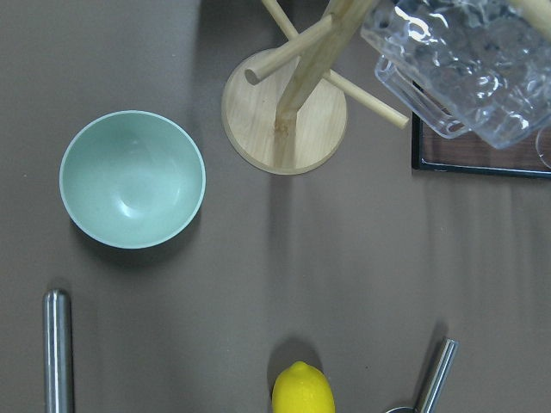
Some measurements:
distance from the surface at (426,164) to the surface at (45,58) is roughly 453 millimetres
In camera coordinates, the surface at (45,58) has a depth of 432 millimetres.
Comparing how far the surface at (103,293) and the surface at (531,279) are from the camera, the nearer is the surface at (103,293).
As for the surface at (414,123) and the surface at (21,378), the farther away is the surface at (414,123).
The range from the camera to the surface at (235,79) is 457 millimetres.
